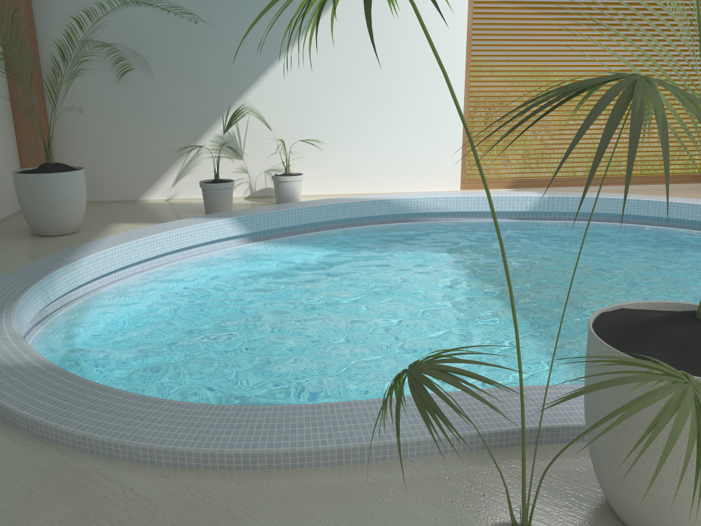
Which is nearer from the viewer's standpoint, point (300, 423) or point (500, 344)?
point (300, 423)

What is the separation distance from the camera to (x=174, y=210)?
7.41 metres

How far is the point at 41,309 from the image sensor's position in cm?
440

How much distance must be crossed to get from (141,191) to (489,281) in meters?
4.91

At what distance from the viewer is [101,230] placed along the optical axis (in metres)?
6.36

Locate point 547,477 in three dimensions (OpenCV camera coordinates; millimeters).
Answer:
(730, 791, 2243)

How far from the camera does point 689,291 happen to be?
5107mm

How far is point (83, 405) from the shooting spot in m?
2.62

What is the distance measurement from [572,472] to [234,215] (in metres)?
5.06

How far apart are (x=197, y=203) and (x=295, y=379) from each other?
16.0 ft

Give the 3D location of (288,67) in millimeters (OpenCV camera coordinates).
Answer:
(-802, -2531, 7861)

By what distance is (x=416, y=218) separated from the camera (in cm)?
793

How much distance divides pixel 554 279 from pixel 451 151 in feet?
11.3

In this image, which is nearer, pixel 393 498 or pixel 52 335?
pixel 393 498

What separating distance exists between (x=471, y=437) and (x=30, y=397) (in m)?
1.92

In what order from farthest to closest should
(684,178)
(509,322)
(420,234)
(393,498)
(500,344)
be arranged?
(684,178) → (420,234) → (509,322) → (500,344) → (393,498)

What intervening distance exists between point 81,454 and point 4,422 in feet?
1.65

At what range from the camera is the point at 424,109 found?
824cm

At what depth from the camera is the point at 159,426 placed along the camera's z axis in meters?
2.45

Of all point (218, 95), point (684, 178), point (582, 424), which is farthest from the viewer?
point (684, 178)

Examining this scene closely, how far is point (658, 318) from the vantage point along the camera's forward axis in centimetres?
191

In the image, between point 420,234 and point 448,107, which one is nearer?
point 420,234

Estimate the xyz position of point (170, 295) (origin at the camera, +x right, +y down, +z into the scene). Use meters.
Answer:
(-1.51, 0.27, 5.10)
